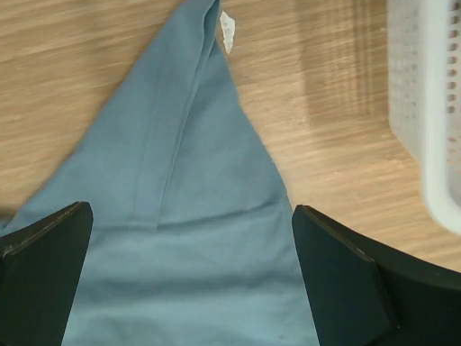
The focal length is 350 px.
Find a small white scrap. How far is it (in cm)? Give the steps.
Location: (227, 23)
Opposite edges: (227, 14), (227, 53)
Size in pixels = 53 - 14 = 39 px
Actual size: about 2.7 cm
Depth = focal length * actual size / size in pixels = 350 * 2.7 / 39 = 24.2 cm
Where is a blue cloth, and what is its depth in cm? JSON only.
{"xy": [191, 298], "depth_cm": 32.2}
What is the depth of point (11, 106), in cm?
26.5
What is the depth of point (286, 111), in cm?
27.5
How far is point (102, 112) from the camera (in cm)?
26.8
